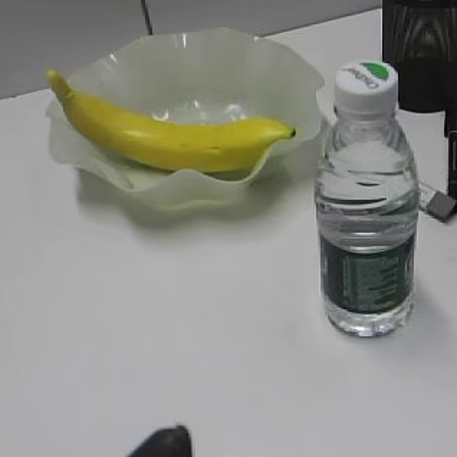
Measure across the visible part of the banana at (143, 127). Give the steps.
Real size ≈ 15.9 cm
Endpoints: (63, 109), (262, 154)
Size in the image = √((262 - 63)² + (154 - 109)²) = 204 px
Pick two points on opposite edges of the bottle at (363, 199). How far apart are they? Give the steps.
Real size ≈ 5.5 cm
Endpoints: (316, 199), (417, 199)
Size in the image = 417 - 316 = 101 px
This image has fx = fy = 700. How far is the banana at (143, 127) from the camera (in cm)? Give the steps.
Distance from the camera = focal length · real size / size in the image = 700 · 15.9 / 204 = 54.6 cm
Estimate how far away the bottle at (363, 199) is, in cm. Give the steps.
Distance from the camera = focal length · real size / size in the image = 700 · 5.5 / 101 = 38.1 cm
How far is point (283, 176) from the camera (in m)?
0.569
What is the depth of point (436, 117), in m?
0.614
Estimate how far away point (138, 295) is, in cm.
48.7
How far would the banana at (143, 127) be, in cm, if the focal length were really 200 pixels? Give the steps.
Distance from the camera = focal length · real size / size in the image = 200 · 15.9 / 204 = 15.6 cm
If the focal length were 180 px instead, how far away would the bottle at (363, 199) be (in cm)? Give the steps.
Distance from the camera = focal length · real size / size in the image = 180 · 5.5 / 101 = 9.8 cm
